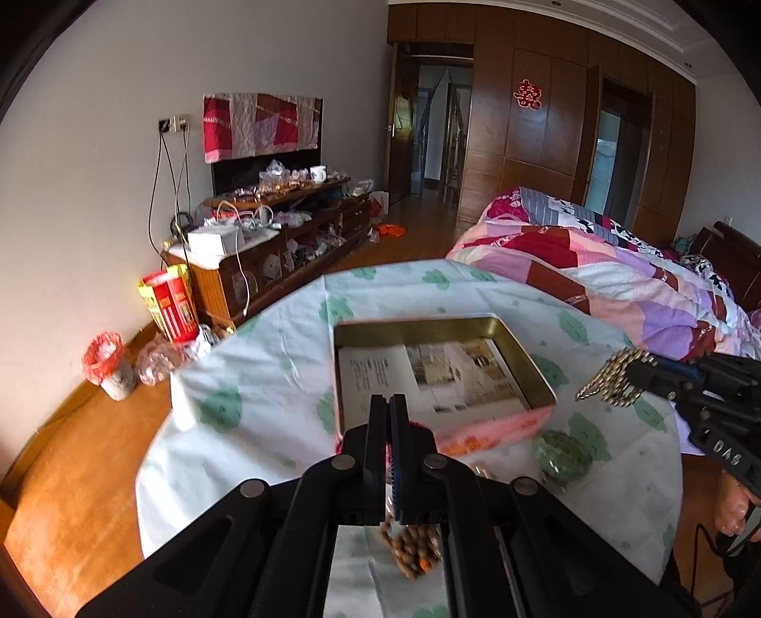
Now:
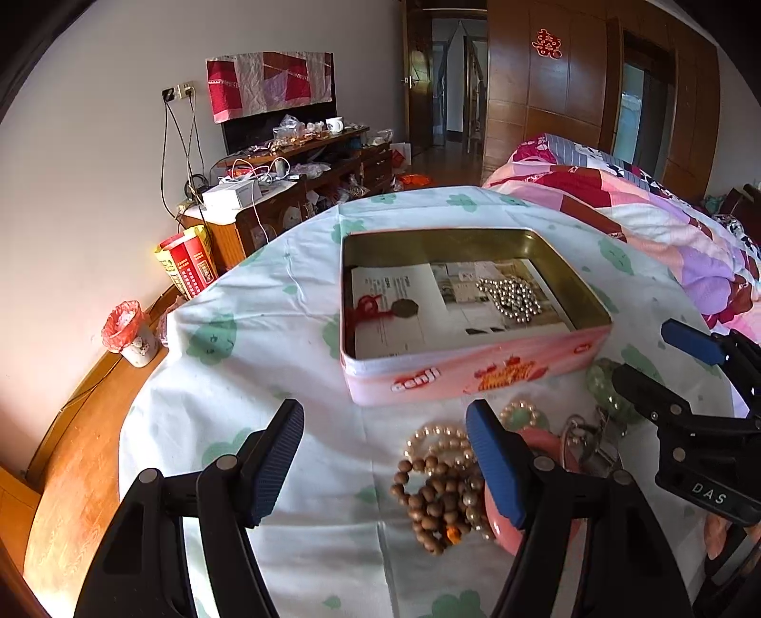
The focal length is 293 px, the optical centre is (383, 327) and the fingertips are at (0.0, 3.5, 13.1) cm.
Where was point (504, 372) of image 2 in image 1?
[463, 445]
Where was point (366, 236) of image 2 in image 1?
[354, 325]
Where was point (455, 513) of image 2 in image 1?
[426, 549]
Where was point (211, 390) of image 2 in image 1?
[225, 455]
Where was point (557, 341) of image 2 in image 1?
[508, 419]
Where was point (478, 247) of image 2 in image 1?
[448, 331]
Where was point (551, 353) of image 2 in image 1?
[502, 430]
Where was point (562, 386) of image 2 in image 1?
[512, 454]
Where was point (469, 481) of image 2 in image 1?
[435, 528]
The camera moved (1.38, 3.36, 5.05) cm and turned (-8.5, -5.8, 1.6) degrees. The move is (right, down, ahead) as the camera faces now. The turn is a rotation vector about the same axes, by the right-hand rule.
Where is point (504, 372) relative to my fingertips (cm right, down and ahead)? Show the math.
Match in image 1: (463, 445)
Lens distortion: too large to triangulate
Depth by eye: about 17.6 cm
Right of the camera: about 7.8 cm
Down from the camera: about 2.9 cm
Offset = (right, down, depth) - fingertips = (7.8, 2.9, 17.6) - (0.0, 3.5, 13.1) = (7.8, -0.6, 4.5) cm
Would closing now pinch that exact spot? no
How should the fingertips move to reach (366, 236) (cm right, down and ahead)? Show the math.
Match in image 1: (354, 325)
Lens distortion: small
Corrected for the turn = (354, 325) rotated by (8.5, 5.8, -1.6) degrees = (383, 282)
Shift in y = 282 - 236 = 46 px
Pixels from centre = 282 - 327 = -45 px
Depth = (focal length * move down - pixels from centre * move ahead) / shift = (293 * 3.36 - (-45) * 5.05) / 46 = (984.48 - (-227.25)) / 46 = 1211.73 / 46 = 26.3 cm
Right of the camera: about -1.5 cm
Down from the camera: about -8.5 cm
Offset = (right, down, depth) - fingertips = (-1.5, -8.5, 26.3) - (0.0, 3.5, 13.1) = (-1.5, -12.0, 13.2) cm
Would closing now pinch that exact spot? no
